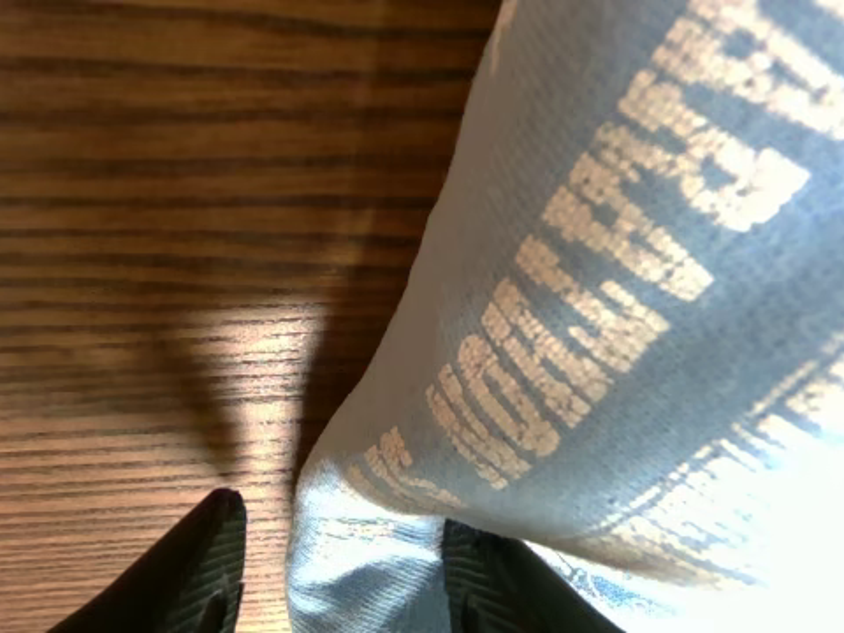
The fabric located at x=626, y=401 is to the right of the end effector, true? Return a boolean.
True

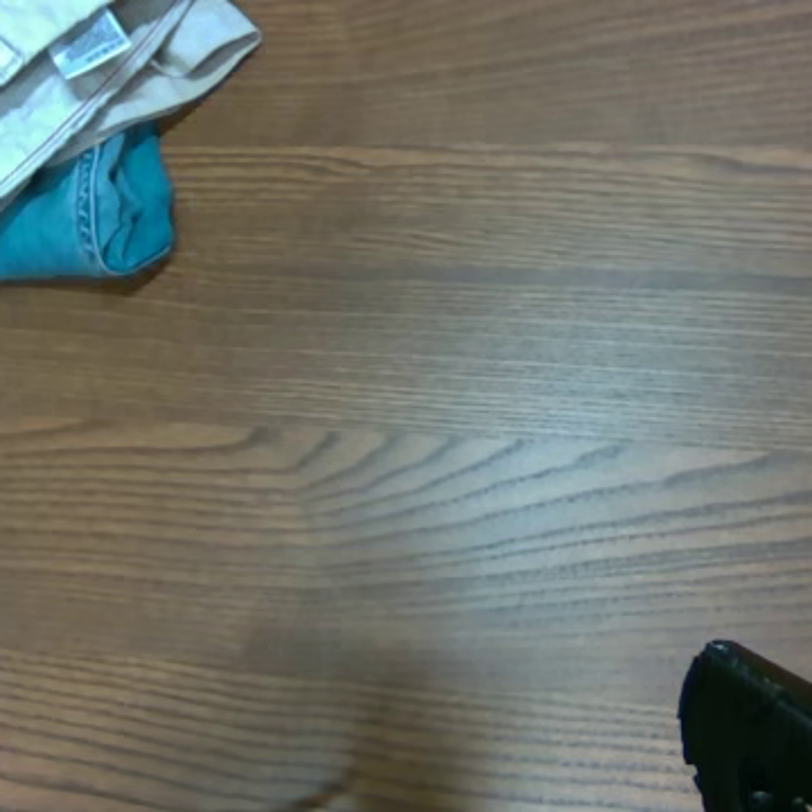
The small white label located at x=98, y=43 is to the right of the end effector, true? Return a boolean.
False

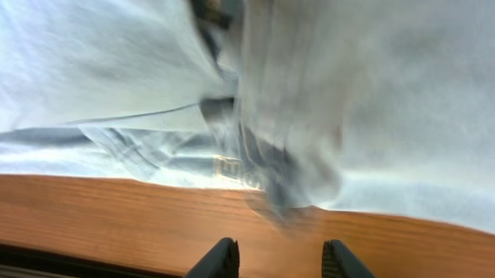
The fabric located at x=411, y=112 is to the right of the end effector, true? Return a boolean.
True

